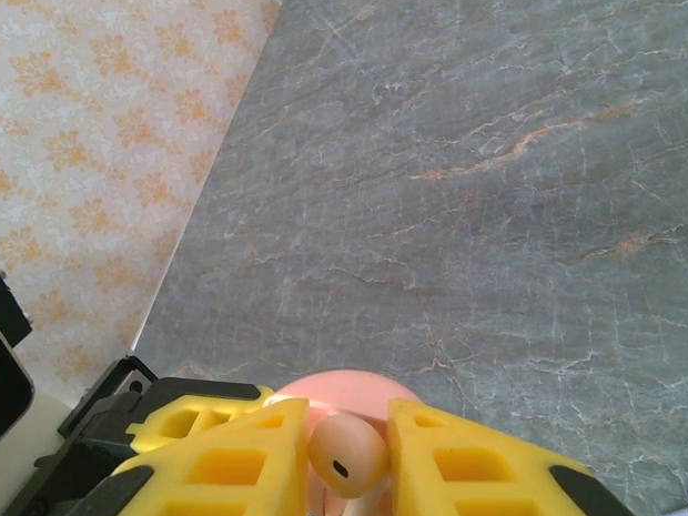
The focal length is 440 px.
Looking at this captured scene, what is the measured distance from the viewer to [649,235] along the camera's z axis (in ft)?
0.867

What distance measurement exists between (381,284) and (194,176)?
1.511 feet

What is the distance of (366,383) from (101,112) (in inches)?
25.32

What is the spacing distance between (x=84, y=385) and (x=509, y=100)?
70.4 cm

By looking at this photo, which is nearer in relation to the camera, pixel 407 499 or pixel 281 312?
pixel 407 499

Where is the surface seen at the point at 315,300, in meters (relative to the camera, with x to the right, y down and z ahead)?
(-0.027, 0.041, 0.426)

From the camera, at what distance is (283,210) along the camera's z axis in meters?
0.501

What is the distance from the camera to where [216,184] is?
616mm

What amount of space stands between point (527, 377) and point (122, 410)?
24.2cm

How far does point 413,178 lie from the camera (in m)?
0.396

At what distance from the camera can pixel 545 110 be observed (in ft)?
1.096

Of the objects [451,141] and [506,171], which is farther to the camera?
[451,141]

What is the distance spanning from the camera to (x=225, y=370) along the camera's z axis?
47.7 centimetres

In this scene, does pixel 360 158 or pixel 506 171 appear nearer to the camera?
pixel 506 171

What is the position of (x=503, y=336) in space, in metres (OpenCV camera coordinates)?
(0.111, 0.055, 0.302)

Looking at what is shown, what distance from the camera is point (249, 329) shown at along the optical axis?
0.474 metres

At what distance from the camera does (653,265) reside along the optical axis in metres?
0.258

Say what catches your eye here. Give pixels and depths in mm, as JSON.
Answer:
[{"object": "glossy salmon-pink earbud", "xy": [345, 454], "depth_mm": 84}]
